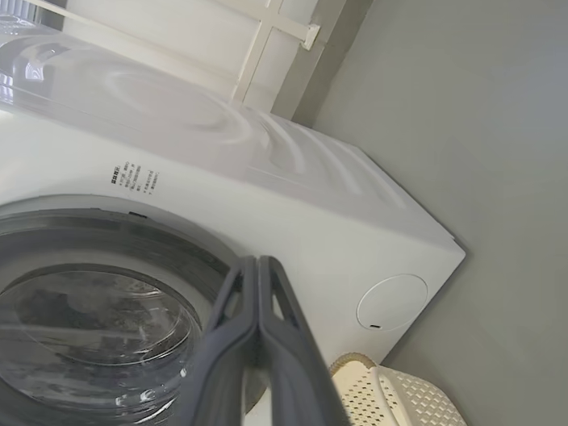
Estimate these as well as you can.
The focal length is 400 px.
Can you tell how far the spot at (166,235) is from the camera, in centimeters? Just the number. 37.7
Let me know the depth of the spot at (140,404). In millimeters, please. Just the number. 581
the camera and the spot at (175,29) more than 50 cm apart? Yes
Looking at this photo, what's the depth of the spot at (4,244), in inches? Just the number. 14.1
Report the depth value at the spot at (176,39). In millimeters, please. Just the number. 1110
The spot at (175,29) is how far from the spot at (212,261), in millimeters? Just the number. 933
